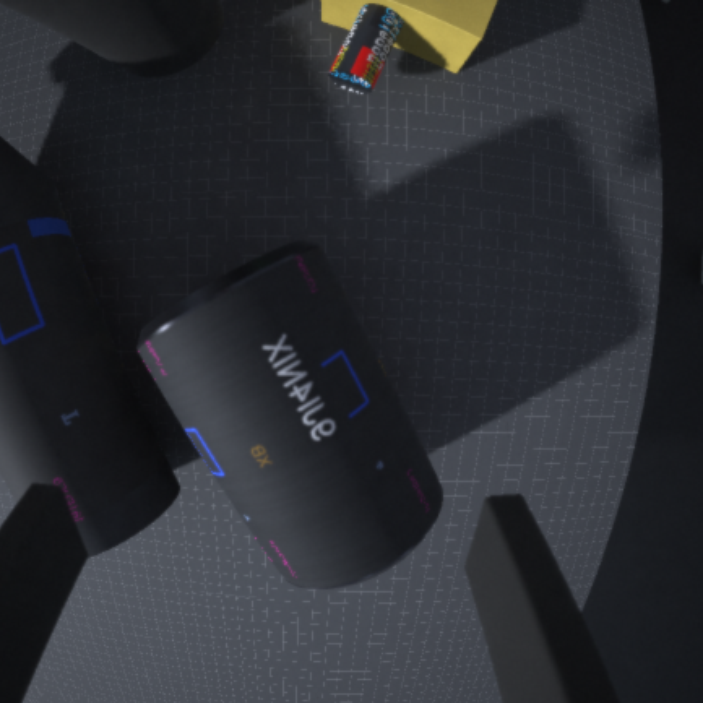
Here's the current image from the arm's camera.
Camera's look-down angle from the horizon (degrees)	80
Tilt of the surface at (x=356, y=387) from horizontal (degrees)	45
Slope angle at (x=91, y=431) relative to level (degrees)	51
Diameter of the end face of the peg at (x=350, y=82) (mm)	18
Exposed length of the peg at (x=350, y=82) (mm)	35
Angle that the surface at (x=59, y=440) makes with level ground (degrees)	30
